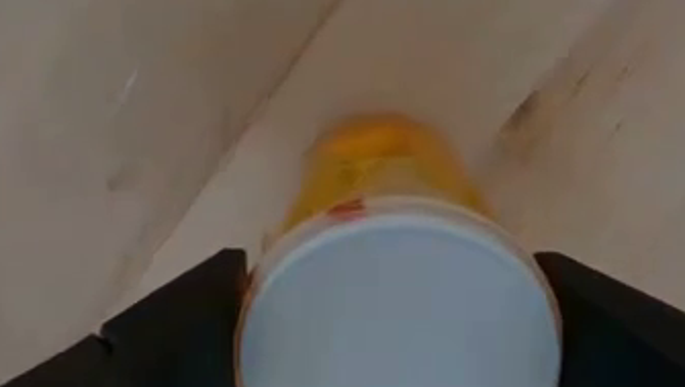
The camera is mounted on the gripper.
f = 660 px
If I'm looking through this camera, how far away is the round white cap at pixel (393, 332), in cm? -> 9.4 centimeters.
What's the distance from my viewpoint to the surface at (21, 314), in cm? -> 17.4 centimeters.
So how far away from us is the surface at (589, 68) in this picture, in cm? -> 14.9 centimeters.
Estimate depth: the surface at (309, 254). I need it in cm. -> 9.0 centimeters.
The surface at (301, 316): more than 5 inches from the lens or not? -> No.
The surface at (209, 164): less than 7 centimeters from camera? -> No.
